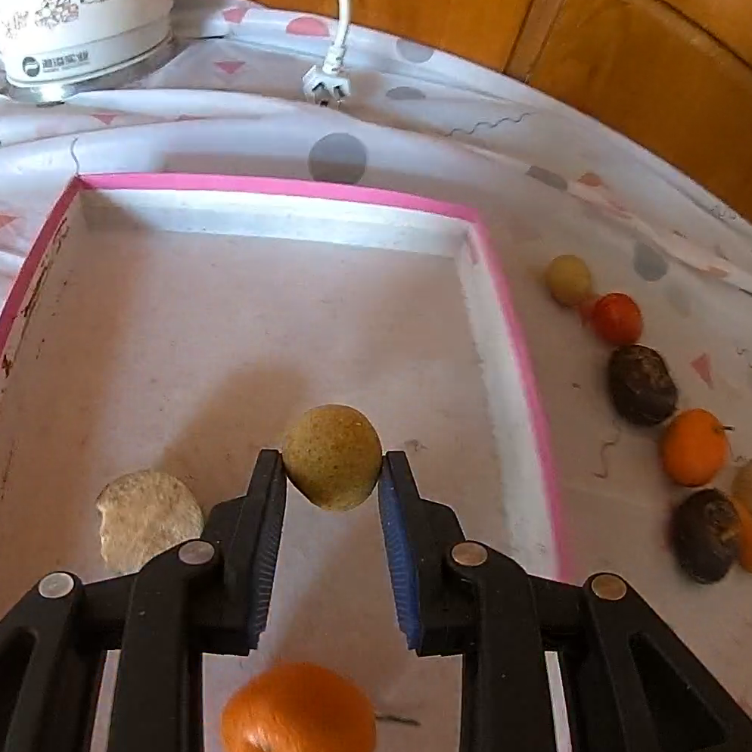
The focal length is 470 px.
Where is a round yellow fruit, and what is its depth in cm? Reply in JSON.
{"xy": [330, 448], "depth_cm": 10.9}
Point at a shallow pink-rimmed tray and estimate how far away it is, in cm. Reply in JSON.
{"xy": [284, 294], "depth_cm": 19.0}
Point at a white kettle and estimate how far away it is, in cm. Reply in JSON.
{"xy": [87, 14], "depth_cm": 22.3}
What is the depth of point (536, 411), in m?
0.148
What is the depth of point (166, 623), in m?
0.056
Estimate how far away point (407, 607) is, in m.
0.070
